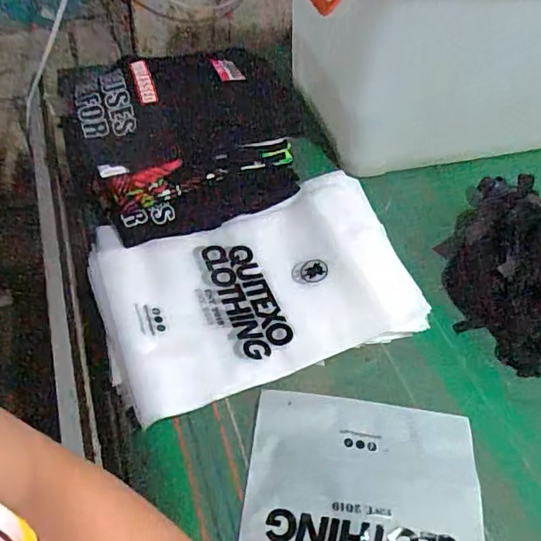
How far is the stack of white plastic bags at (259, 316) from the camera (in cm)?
69.7
